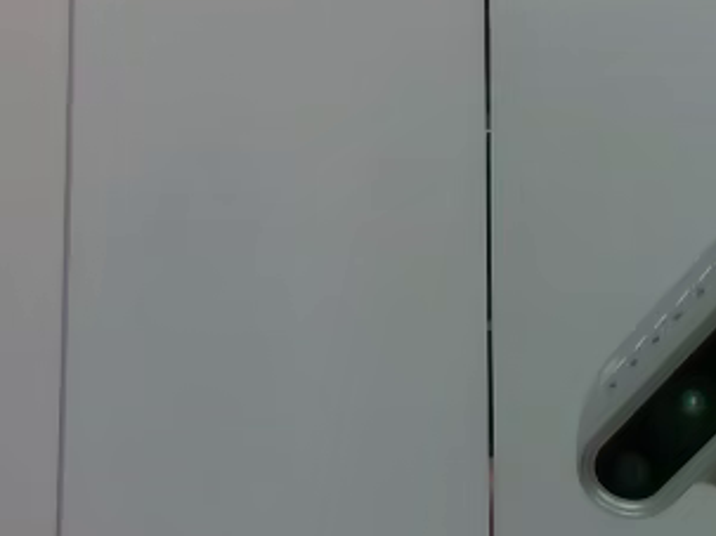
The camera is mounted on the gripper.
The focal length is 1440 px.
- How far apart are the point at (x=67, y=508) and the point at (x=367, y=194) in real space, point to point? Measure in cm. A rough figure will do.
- 29 centimetres
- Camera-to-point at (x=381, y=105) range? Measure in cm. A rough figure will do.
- 80 centimetres
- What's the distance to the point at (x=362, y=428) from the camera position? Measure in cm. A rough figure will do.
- 76 centimetres
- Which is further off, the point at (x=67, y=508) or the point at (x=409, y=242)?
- the point at (x=409, y=242)
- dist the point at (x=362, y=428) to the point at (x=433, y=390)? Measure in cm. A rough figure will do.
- 9 centimetres
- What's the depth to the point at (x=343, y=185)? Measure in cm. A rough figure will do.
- 76 centimetres
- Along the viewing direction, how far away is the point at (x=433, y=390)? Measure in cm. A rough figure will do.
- 84 centimetres
